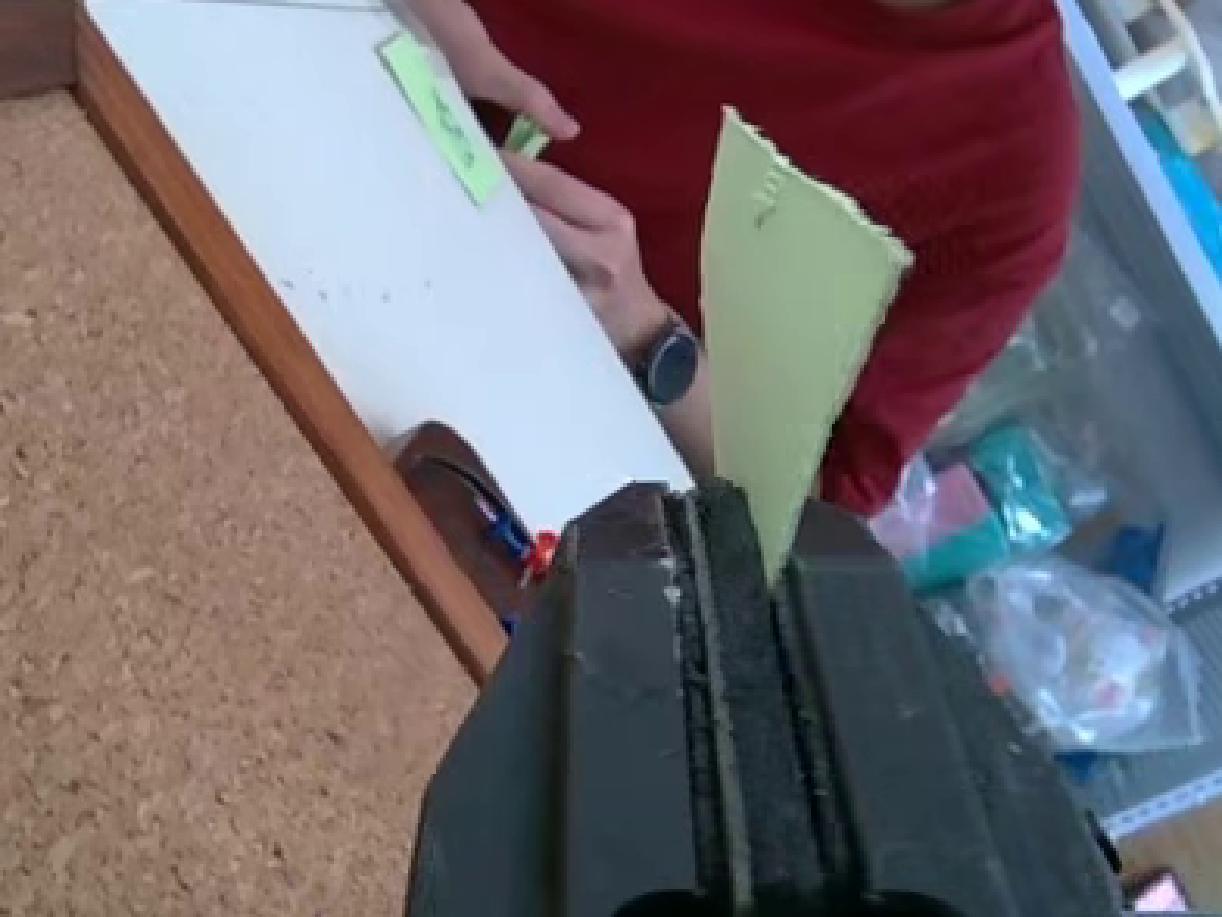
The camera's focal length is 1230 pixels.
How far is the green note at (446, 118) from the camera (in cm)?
55.5
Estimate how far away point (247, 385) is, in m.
0.258
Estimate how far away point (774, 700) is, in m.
0.067
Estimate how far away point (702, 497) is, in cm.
8.6
